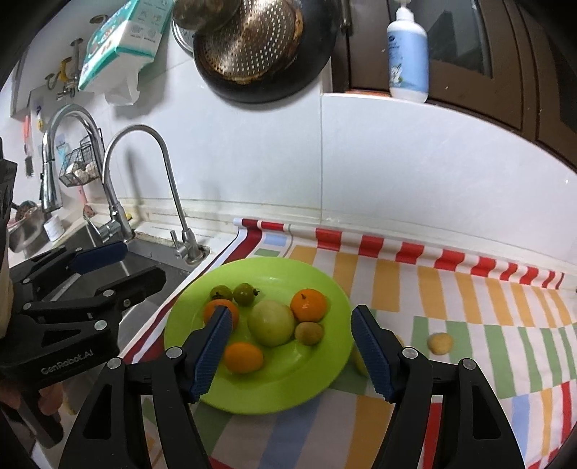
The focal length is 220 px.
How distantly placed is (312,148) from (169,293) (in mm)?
326

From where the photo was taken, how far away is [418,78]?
201 mm

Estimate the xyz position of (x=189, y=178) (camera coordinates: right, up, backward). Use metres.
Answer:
(-0.218, 0.148, -0.420)

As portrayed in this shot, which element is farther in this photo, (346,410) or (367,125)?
(367,125)

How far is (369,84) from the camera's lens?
274mm

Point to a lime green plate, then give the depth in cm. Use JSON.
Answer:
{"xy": [317, 379], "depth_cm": 18.0}

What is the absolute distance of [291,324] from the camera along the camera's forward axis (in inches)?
8.63

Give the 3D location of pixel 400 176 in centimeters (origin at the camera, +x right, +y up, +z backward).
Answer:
(15.9, 10.5, -28.6)

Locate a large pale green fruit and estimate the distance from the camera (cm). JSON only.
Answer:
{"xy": [271, 323], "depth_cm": 21.0}

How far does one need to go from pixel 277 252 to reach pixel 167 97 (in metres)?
0.39

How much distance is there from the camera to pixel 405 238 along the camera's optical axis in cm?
32.0

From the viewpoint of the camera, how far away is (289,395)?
0.548ft

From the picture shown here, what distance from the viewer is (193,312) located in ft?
0.84

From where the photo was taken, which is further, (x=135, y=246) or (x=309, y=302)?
(x=135, y=246)

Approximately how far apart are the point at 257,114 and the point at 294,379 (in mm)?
360

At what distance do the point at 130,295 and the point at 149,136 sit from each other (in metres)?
0.47

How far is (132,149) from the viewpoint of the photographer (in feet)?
1.40

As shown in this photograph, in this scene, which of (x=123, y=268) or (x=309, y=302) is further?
(x=123, y=268)

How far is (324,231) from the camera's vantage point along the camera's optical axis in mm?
349
